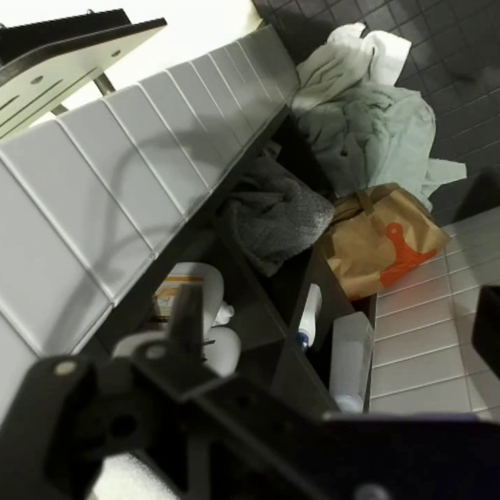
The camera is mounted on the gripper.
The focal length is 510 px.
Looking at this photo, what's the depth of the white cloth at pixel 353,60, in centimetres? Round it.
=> 106 cm
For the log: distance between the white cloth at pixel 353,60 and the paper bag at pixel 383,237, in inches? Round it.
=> 15 in
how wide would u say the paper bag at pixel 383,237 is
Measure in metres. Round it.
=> 0.20 m
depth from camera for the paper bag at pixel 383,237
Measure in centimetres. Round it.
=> 94 cm
